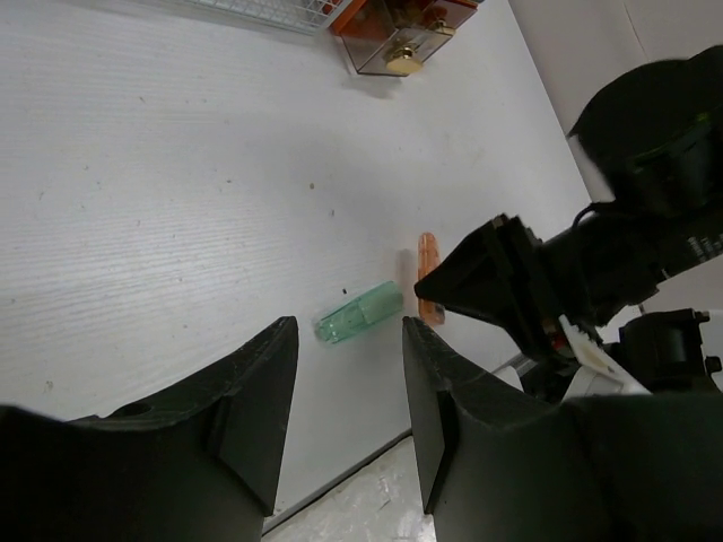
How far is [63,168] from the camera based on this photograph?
9.60 inches

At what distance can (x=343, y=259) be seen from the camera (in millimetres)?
355

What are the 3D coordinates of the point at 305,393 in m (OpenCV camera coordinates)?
(-0.040, 0.079, 0.300)

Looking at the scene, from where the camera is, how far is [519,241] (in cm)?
28.4

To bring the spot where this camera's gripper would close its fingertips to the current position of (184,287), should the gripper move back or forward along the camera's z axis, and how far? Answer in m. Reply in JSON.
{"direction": "forward", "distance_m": 0.118}

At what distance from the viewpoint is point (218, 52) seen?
0.335 metres

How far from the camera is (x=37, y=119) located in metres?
0.243

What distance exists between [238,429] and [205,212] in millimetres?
234

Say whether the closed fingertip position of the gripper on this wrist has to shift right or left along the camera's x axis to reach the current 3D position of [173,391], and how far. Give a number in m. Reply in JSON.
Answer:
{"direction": "left", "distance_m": 0.031}

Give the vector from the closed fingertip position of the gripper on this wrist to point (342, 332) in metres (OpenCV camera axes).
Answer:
(-0.010, 0.024, 0.174)

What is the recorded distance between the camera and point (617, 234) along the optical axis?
25.8 cm

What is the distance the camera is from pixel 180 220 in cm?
27.8

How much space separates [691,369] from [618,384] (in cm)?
22.6

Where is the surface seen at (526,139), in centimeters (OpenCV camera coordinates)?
(23.7, -20.2, 64.3)

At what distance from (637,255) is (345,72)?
307mm

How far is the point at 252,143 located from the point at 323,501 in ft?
0.840

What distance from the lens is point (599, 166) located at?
0.224 m

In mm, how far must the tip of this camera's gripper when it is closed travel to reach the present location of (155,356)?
150

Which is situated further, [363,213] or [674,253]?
[363,213]

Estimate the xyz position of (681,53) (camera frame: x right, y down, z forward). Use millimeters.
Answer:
(454, -320, 626)

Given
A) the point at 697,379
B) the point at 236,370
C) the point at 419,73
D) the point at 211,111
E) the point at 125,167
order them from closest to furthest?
the point at 236,370 < the point at 125,167 < the point at 211,111 < the point at 697,379 < the point at 419,73

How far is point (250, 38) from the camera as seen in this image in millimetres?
359

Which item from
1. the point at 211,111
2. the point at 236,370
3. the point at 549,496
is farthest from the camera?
the point at 211,111

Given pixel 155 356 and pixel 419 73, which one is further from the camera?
pixel 419 73

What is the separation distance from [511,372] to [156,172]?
36.7cm

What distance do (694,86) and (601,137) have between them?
41 millimetres

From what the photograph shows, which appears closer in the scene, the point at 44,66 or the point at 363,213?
the point at 44,66
